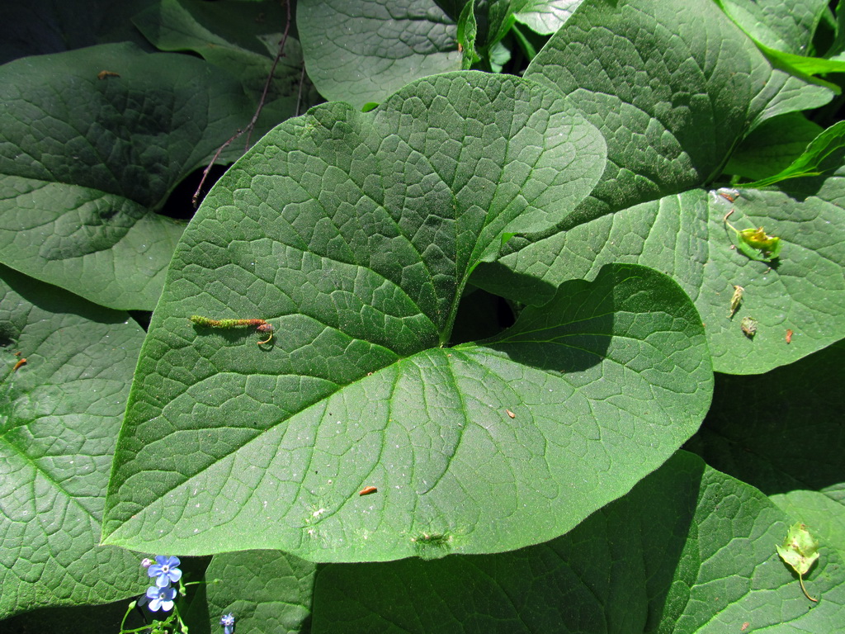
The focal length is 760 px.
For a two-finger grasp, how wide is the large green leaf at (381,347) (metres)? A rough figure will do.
approx. 0.12 m
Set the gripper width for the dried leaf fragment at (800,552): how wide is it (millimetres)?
approx. 10 mm
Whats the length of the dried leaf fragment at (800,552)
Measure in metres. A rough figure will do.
approx. 0.02 m
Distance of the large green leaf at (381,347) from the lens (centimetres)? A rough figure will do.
approx. 17 cm
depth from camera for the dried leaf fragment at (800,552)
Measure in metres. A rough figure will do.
approx. 0.19 m
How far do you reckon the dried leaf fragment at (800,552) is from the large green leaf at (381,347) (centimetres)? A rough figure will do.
approx. 12 cm
